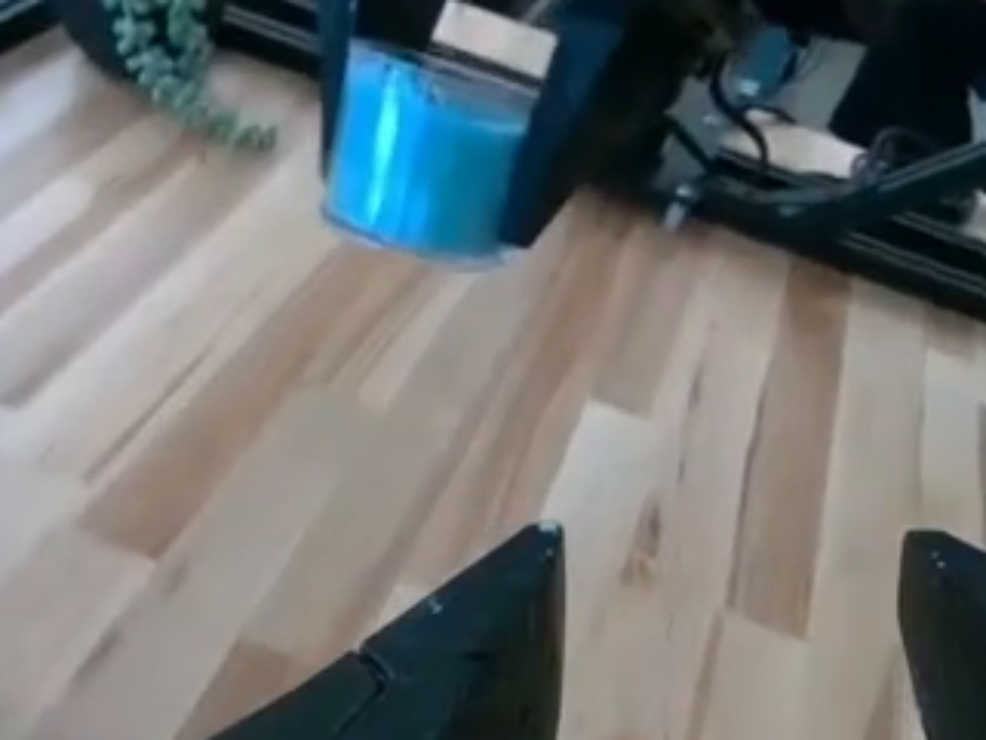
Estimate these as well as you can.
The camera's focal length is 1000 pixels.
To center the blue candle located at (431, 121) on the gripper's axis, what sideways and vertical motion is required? Left: 6.0 centimetres; up: 4.1 centimetres
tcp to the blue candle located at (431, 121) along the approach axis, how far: 14.4 centimetres
